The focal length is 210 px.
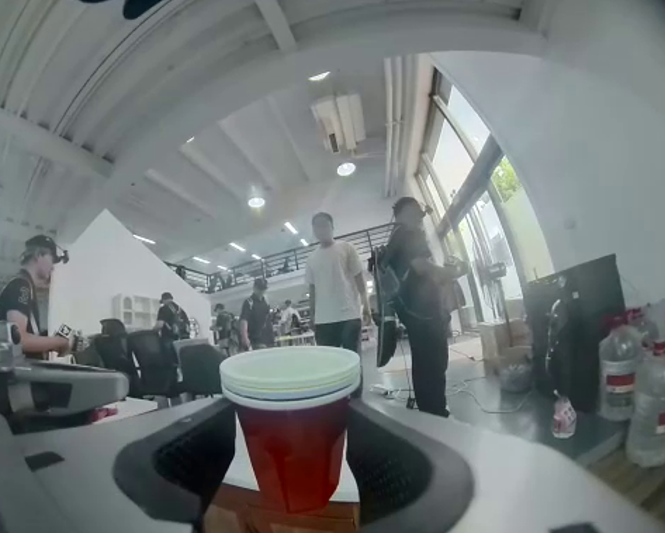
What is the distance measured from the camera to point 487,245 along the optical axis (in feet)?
11.22

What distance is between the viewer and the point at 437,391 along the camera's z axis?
116.6cm

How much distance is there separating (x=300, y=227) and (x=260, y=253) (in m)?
1.78

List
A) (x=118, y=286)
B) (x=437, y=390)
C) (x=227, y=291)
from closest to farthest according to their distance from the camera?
1. (x=437, y=390)
2. (x=118, y=286)
3. (x=227, y=291)

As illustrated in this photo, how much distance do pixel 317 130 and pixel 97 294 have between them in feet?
20.03

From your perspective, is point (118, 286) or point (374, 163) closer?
point (118, 286)

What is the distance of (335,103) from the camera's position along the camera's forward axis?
404.0 centimetres

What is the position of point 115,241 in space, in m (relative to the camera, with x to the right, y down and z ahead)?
(-4.308, -0.681, 2.984)

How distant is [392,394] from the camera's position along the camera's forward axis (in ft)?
6.37

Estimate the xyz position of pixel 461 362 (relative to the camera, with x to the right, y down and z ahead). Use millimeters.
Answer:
(1881, 1284, 2661)

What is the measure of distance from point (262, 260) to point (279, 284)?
1.23m

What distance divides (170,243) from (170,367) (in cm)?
806.1

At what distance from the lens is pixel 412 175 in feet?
19.01

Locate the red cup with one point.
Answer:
(293, 431)

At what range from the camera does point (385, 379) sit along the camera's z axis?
2548 millimetres

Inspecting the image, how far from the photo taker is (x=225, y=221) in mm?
7466

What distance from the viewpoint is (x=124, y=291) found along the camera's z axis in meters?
2.84

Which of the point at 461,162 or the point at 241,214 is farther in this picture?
the point at 241,214
